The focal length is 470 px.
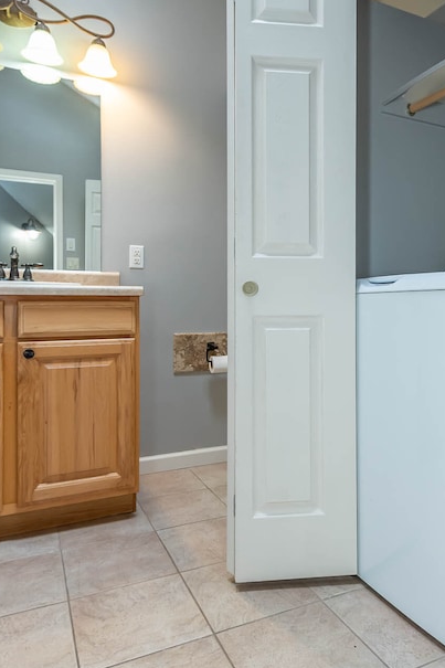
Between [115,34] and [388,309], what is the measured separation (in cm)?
197

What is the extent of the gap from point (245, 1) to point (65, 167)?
4.05 feet

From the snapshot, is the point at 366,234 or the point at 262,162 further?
the point at 366,234

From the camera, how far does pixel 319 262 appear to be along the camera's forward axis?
4.59ft

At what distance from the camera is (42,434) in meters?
1.82

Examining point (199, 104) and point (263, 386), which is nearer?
point (263, 386)

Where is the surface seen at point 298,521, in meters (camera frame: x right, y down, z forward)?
(0.23, 0.56, 1.43)

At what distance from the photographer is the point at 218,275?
8.40 feet

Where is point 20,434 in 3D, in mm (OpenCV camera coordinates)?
(-708, 354, 1791)

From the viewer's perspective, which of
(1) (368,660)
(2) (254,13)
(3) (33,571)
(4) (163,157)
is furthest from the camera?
(4) (163,157)

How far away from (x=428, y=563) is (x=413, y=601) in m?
0.14

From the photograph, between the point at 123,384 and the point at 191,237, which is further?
the point at 191,237

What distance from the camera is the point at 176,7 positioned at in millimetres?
2396

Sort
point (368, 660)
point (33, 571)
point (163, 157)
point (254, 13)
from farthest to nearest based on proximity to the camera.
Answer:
point (163, 157)
point (33, 571)
point (254, 13)
point (368, 660)

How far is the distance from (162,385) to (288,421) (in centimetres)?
117

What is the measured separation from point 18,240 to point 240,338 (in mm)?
1313

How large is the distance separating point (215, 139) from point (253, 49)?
3.90 ft

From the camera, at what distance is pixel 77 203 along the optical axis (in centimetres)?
228

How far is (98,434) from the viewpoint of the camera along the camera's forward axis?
1905 millimetres

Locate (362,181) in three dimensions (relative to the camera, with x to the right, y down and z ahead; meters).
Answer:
(0.51, -0.55, 1.65)

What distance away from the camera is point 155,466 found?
2.47 m

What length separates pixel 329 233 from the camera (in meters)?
1.40

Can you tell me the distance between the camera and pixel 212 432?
8.50 ft
